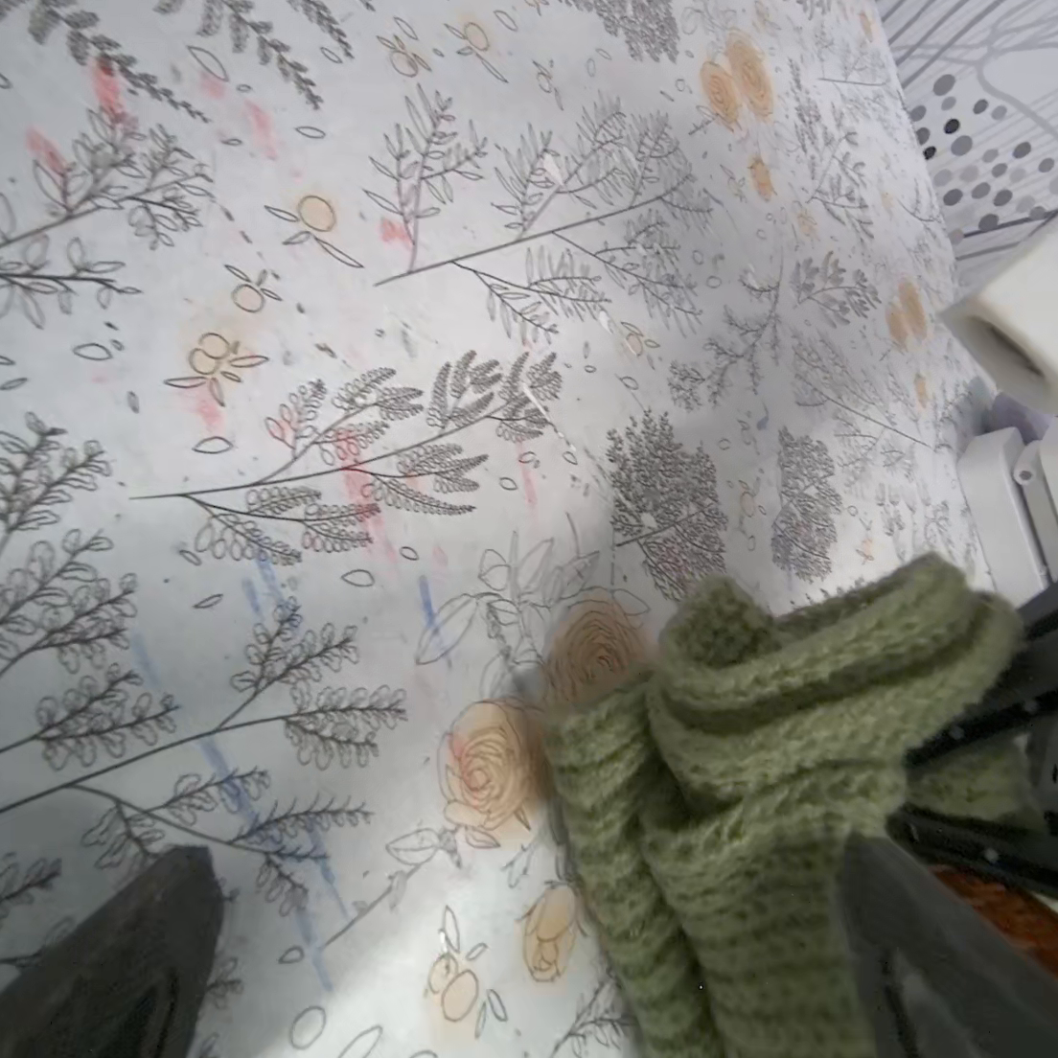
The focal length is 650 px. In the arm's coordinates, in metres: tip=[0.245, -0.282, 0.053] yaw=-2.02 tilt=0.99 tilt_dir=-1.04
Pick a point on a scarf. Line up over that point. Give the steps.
Scarf: pixel (731, 770)
Where the gripper would land: (372, 829)
Gap right in the image ≈ 0.051 m
Gap up in the image ≈ 0.010 m
Image right, in the arm's axes = (cos(yaw), sin(yaw)) = (cos(-2.02), sin(-2.02)) = (-0.434, -0.901)
Image up, in the arm's axes = (-sin(yaw), cos(yaw)) = (0.901, -0.434)
Move = gap right * image right + gap up * image up = 0.051 * (-0.434, -0.901) + 0.010 * (0.901, -0.434) = (-0.013, -0.050) m
Goal = tip + move = (0.245, -0.282) + (-0.013, -0.050) = (0.232, -0.332) m
Length of the move = sqrt((-0.013)^2 + (-0.050)^2) = 0.052 m
Lined up before moving (within 0.02 m)? 0.052 >= 0.02, so no
